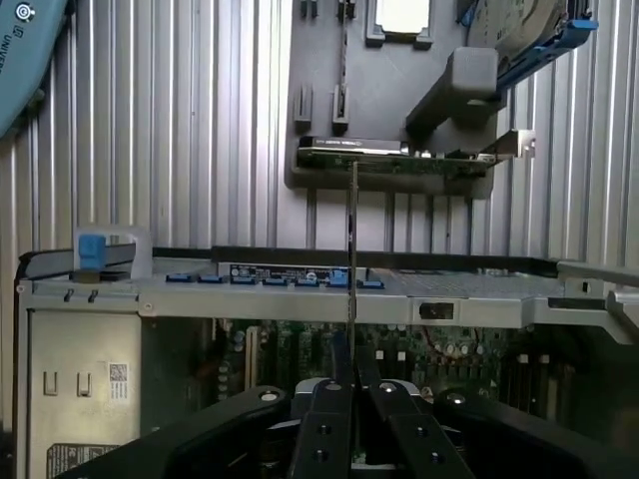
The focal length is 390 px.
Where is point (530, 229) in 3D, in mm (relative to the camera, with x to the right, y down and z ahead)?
(212, -15, 390)

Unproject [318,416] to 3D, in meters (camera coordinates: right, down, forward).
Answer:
(0.000, 0.040, 0.091)

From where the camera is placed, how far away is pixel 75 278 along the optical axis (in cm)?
23.0

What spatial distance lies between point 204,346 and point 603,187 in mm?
417

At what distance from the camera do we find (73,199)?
1.258 ft

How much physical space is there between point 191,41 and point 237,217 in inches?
7.03

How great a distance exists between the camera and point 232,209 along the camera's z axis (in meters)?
0.387

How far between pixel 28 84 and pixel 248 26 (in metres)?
0.209

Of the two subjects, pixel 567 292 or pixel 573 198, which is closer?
pixel 567 292

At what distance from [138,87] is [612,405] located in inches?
19.56

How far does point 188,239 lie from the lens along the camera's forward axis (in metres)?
0.387

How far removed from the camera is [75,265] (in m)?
0.234

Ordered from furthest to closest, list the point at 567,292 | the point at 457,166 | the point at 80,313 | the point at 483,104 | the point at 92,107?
the point at 92,107
the point at 483,104
the point at 457,166
the point at 567,292
the point at 80,313

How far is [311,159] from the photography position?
1.093ft

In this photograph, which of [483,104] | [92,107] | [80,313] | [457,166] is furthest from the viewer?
[92,107]

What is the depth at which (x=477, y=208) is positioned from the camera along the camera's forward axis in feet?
1.280

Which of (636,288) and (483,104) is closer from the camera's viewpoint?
(636,288)

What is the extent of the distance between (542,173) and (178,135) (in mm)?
364

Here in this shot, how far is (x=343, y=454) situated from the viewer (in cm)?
7.6

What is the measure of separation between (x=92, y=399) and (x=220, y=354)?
102 mm

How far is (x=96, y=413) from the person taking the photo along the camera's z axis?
231mm

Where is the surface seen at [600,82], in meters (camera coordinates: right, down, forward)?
(0.281, -0.162, 0.387)

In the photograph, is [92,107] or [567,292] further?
[92,107]
